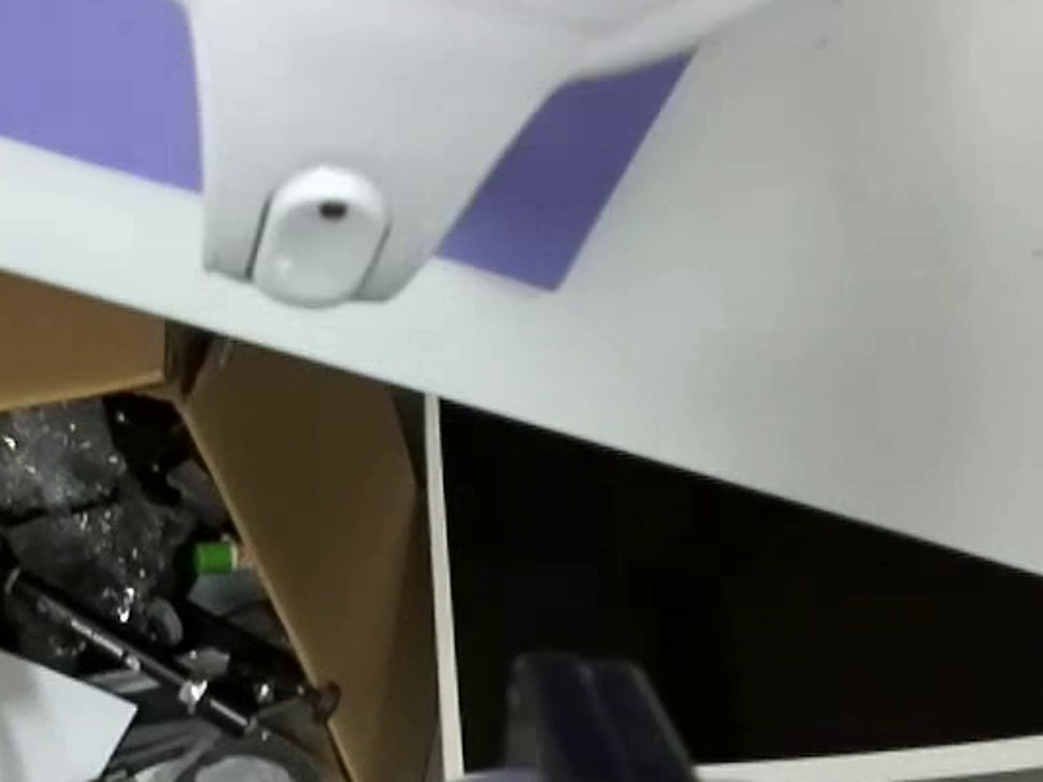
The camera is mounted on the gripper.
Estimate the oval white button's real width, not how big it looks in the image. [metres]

I'd say 0.018 m.

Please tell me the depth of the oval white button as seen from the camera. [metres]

I'd say 0.201 m.

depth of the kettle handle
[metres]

Somewhere near 0.178 m.

